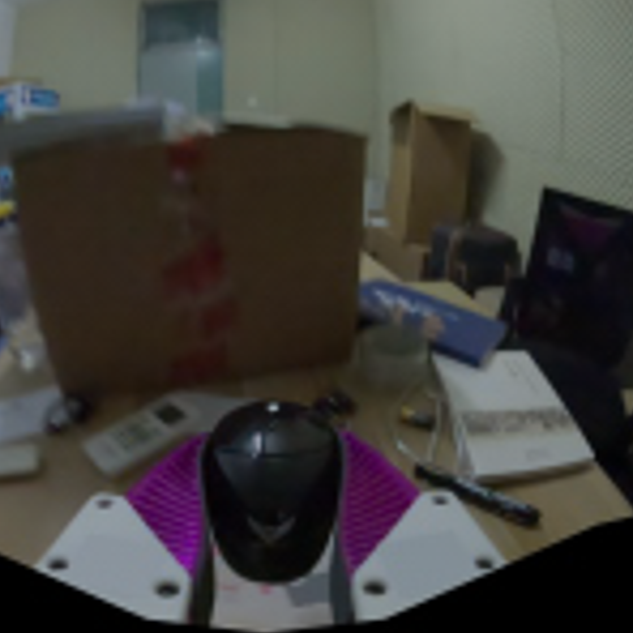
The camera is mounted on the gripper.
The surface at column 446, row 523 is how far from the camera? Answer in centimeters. 9.1 centimeters
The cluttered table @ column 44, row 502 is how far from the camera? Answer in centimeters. 25.8 centimeters
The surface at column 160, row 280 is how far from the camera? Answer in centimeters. 39.0 centimeters
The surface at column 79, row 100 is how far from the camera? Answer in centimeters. 274.0 centimeters
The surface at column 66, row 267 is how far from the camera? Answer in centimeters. 34.0 centimeters
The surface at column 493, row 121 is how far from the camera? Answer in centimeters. 183.6 centimeters
